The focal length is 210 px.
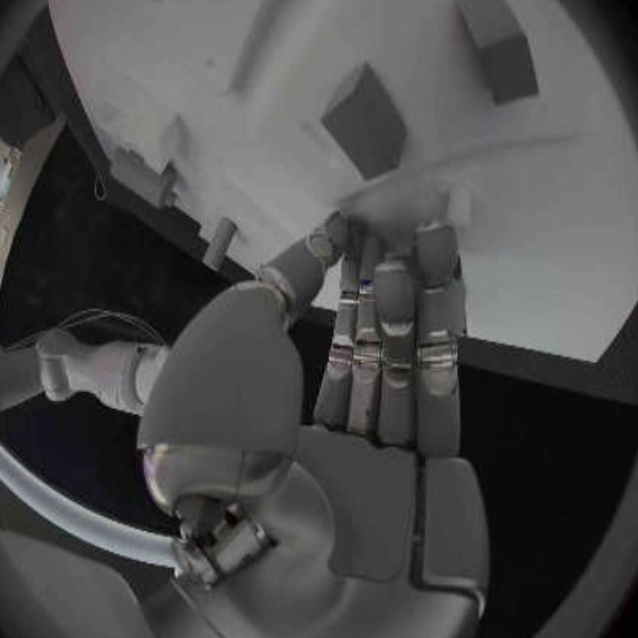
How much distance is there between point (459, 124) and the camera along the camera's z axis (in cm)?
4.2

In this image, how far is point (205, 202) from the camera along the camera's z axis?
0.175 m

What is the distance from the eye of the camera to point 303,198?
0.116 m

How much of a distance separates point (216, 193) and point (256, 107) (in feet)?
0.258

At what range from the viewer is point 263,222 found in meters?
0.150

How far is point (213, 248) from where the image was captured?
6.08 inches

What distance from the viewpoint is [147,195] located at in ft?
0.430

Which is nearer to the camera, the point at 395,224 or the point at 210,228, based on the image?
the point at 395,224

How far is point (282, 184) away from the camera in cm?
11.2

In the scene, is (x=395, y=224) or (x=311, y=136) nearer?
(x=311, y=136)

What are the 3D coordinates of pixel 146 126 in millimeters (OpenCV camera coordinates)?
(-99, -90, 74)

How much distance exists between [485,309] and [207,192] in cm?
23.7

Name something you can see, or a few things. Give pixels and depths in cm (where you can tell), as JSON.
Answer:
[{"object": "white board", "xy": [242, 34]}, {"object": "dark block", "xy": [364, 118], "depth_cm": 4.0}]

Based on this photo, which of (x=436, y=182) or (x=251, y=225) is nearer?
(x=436, y=182)

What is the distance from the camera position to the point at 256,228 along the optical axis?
0.159 meters

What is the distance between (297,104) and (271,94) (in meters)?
0.017

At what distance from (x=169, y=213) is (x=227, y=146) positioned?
28.6 cm

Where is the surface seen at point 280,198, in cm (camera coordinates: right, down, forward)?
(-2.4, -6.2, 12.5)
